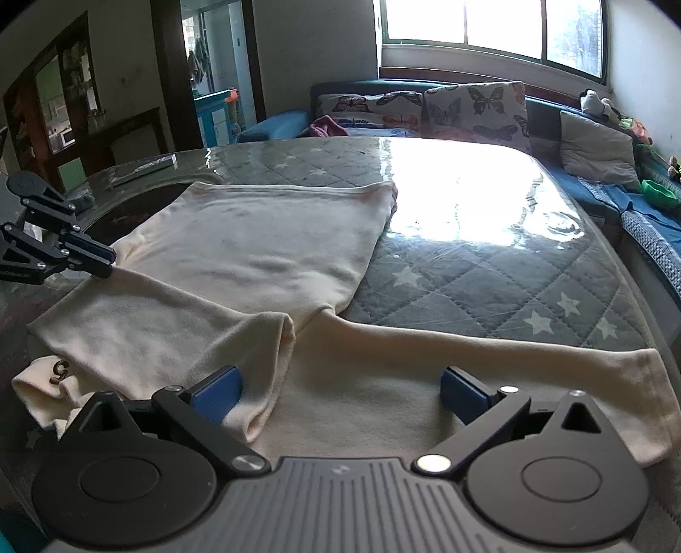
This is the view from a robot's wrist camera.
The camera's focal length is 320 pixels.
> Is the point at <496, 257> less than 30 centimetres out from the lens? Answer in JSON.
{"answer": true}
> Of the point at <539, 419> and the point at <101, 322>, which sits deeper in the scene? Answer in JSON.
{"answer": "point at <101, 322>"}
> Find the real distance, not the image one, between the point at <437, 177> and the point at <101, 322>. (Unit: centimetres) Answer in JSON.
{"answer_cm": 41.1}
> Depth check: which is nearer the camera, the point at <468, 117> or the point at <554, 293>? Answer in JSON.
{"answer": "point at <554, 293>"}
